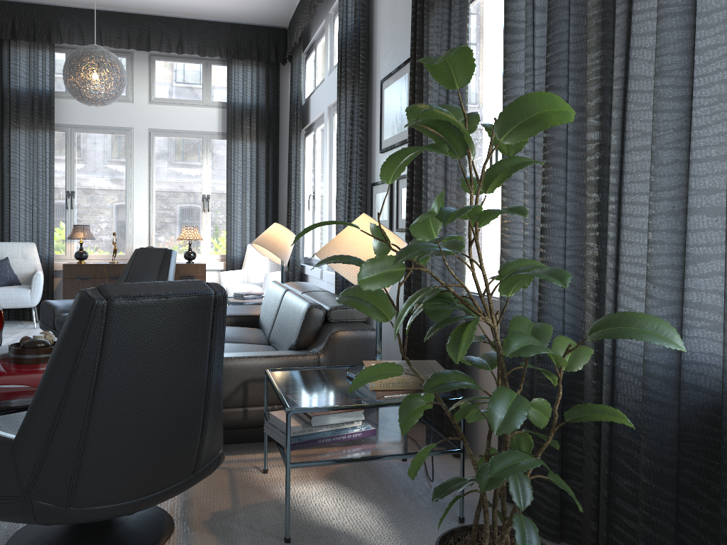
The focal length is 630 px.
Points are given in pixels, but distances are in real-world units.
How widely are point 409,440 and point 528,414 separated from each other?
791mm

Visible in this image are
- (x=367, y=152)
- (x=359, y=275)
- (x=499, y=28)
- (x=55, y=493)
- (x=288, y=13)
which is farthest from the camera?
(x=288, y=13)

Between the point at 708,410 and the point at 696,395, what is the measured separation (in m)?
0.04

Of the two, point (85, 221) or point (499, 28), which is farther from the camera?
point (85, 221)

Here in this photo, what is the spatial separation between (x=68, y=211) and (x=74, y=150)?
26.0 inches

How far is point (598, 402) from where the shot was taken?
1721 mm

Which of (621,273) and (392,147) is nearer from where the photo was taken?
(621,273)

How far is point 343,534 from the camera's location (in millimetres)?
1974

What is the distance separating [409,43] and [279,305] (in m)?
1.66

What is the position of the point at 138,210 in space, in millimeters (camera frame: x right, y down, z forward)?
(-2486, -408, 6960)

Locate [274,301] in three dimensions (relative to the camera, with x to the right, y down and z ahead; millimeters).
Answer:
(-531, 326, 3752)

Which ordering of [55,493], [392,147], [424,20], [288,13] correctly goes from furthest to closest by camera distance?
[288,13], [392,147], [424,20], [55,493]

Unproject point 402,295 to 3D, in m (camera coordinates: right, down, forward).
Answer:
(0.22, 0.28, 3.65)

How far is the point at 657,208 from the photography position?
4.85 ft

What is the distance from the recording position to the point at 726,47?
4.56 ft

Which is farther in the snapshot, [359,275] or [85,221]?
[85,221]

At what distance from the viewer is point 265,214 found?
7.21 m

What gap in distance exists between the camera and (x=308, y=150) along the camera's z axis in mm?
6913

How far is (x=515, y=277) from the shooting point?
1.36m

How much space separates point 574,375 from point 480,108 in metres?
1.37

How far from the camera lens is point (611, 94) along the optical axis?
171 cm

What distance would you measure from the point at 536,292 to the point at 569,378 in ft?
0.98

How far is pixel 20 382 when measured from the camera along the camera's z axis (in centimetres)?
280
